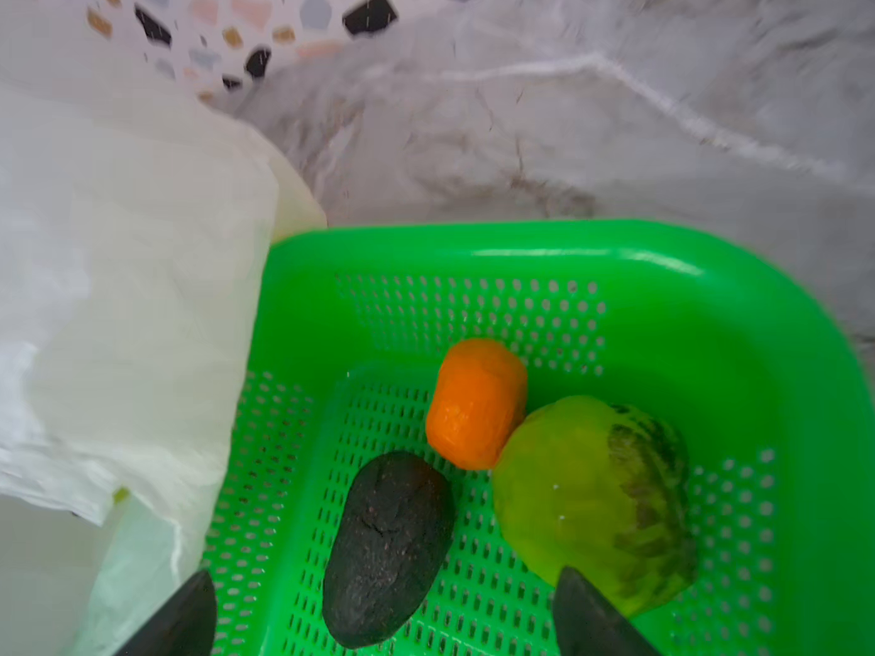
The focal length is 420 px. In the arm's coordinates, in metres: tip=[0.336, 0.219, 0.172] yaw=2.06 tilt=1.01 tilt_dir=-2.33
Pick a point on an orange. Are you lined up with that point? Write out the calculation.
Orange: pixel (476, 403)
Spot straight below the gripper: (516, 588)
Error right in the picture ≈ 0.002 m
Error up in the picture ≈ 0.072 m
Picture right, in the arm's axes = (cos(yaw), sin(yaw)) = (cos(2.06), sin(2.06)) = (-0.470, 0.883)
Picture up, in the arm's axes = (-sin(yaw), cos(yaw)) = (-0.883, -0.470)
Move = error right × picture right + error up × picture up = 0.002 × (-0.470, 0.883) + 0.072 × (-0.883, -0.470) = (-0.065, -0.032) m
Target = tip + move = (0.336, 0.219) + (-0.065, -0.032) = (0.271, 0.187) m
Distance to move = √((-0.065)² + (-0.032)²) = 0.072 m
Lined up (within 0.02 m)? 0.072 ≥ 0.02, so no
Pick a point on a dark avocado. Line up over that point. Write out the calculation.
Dark avocado: pixel (389, 552)
Spot straight below the gripper: (516, 588)
Error right in the picture ≈ -0.046 m
Error up in the picture ≈ 0.014 m
Picture right, in the arm's axes = (cos(yaw), sin(yaw)) = (cos(2.06), sin(2.06)) = (-0.470, 0.883)
Picture up, in the arm's axes = (-sin(yaw), cos(yaw)) = (-0.883, -0.470)
Move = error right × picture right + error up × picture up = -0.046 × (-0.470, 0.883) + 0.014 × (-0.883, -0.470) = (0.009, -0.047) m
Target = tip + move = (0.336, 0.219) + (0.009, -0.047) = (0.345, 0.172) m
Distance to move = √(0.009² + (-0.047)²) = 0.048 m
Lined up already (within 0.02 m)? 0.048 ≥ 0.02, so no
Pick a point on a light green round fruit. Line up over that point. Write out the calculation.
Light green round fruit: pixel (594, 492)
Spot straight below the gripper: (516, 588)
Error right in the picture ≈ 0.045 m
Error up in the picture ≈ 0.028 m
Picture right, in the arm's axes = (cos(yaw), sin(yaw)) = (cos(2.06), sin(2.06)) = (-0.470, 0.883)
Picture up, in the arm's axes = (-sin(yaw), cos(yaw)) = (-0.883, -0.470)
Move = error right × picture right + error up × picture up = 0.045 × (-0.470, 0.883) + 0.028 × (-0.883, -0.470) = (-0.046, 0.027) m
Target = tip + move = (0.336, 0.219) + (-0.046, 0.027) = (0.290, 0.246) m
Distance to move = √((-0.046)² + 0.027²) = 0.053 m
Lined up already (within 0.02 m)? 0.053 ≥ 0.02, so no
